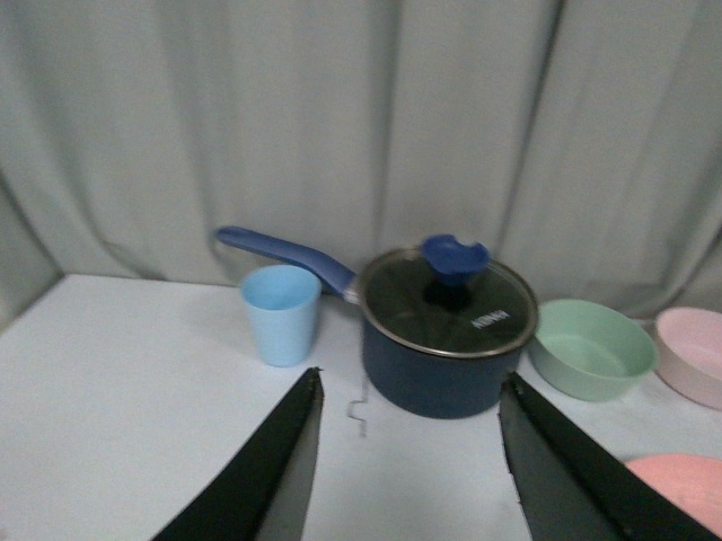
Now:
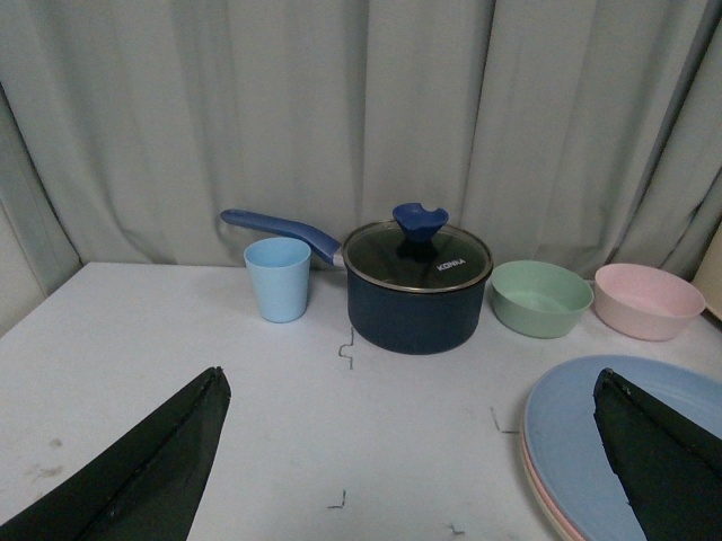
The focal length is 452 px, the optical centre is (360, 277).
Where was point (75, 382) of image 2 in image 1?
[33, 441]
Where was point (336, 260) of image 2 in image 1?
[350, 297]
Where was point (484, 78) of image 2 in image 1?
[546, 85]
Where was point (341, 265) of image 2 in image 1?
[355, 302]
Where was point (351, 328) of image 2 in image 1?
[365, 378]
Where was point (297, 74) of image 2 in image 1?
[309, 72]
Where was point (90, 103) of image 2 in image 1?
[57, 97]
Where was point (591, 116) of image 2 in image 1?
[675, 135]
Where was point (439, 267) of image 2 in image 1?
[474, 322]
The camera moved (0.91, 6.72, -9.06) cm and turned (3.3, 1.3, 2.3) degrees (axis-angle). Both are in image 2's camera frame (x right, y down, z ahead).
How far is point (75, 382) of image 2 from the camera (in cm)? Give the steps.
In image 1: (33, 441)
Lens distortion: small
Corrected for the turn = (33, 441) rotated by (-3.3, -1.3, -2.3) degrees = (17, 488)
Parallax in y = 488 - 382 = 106 px
Pixels from centre = 488 - 277 = 211 px
Depth = (focal length * move down - pixels from centre * move ahead) / parallax = (452 * 6.72 - 211 * (-9.06)) / 106 = (3037.44 - (-1911.66)) / 106 = 4949.1 / 106 = 46.7 cm
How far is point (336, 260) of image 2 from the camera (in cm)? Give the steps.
In image 1: (350, 297)
Lens distortion: small
Corrected for the turn = (350, 297) rotated by (-3.3, -1.3, -2.3) degrees = (341, 324)
Parallax in y = 324 - 260 = 64 px
Pixels from centre = 324 - 277 = 47 px
Depth = (focal length * move down - pixels from centre * move ahead) / parallax = (452 * 6.72 - 47 * (-9.06)) / 64 = (3037.44 - (-425.82)) / 64 = 3463.26 / 64 = 54.1 cm
